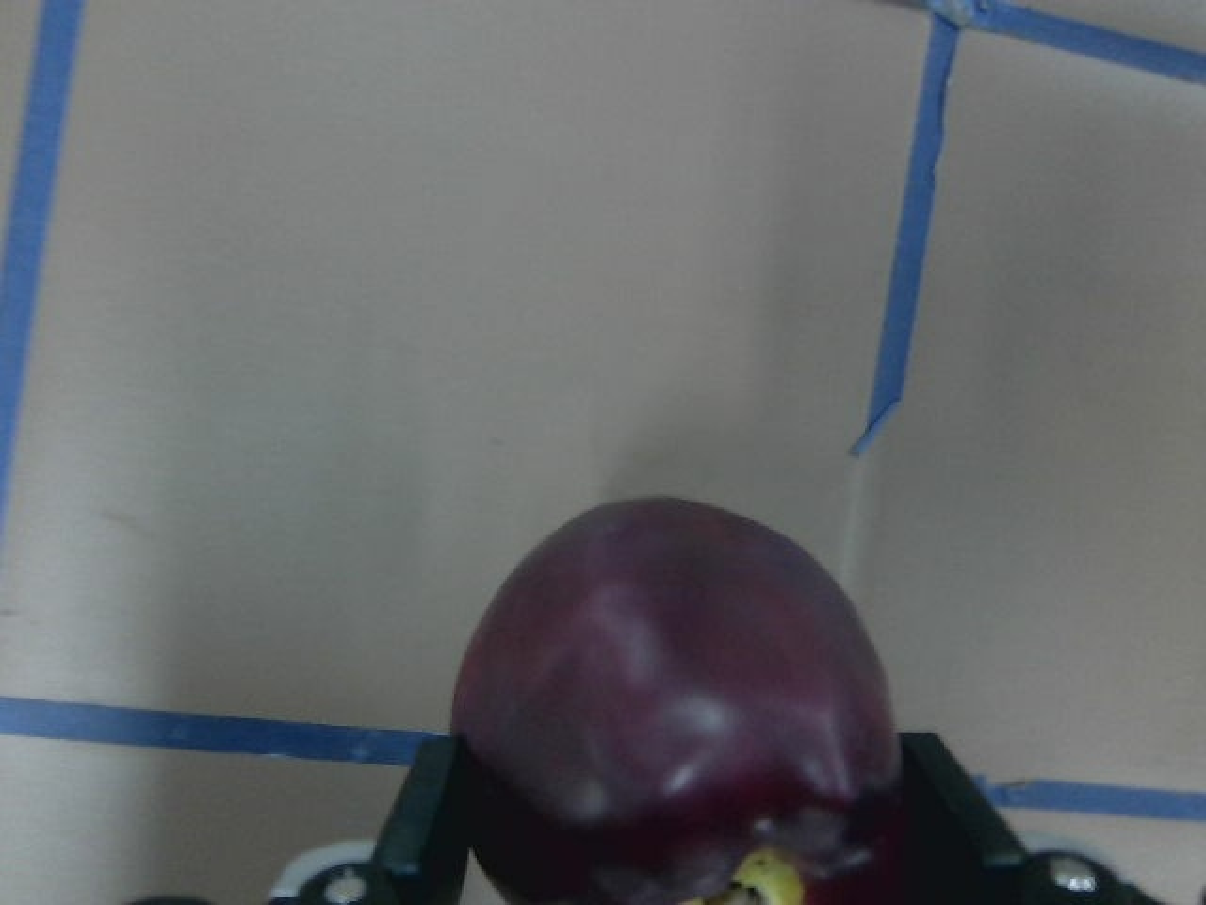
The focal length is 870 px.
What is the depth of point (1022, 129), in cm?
26.9
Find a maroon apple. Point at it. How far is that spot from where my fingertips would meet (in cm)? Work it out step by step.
Where the fingertips would meet: pixel (675, 769), depth ≈ 16.0 cm
Maroon apple: pixel (671, 711), depth ≈ 11.6 cm
Ahead = object depth - fingertip depth = 11.6 - 16.0 = -4.4 cm
Right of the fingertips ≈ -0.4 cm
Down from the fingertips ≈ -2.3 cm
Distance = √(ahead² + right² + down²) = √((-4.4)² + (-0.4)² + (-2.3)²) = 5.0 cm
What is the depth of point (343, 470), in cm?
24.2
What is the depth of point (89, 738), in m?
0.234
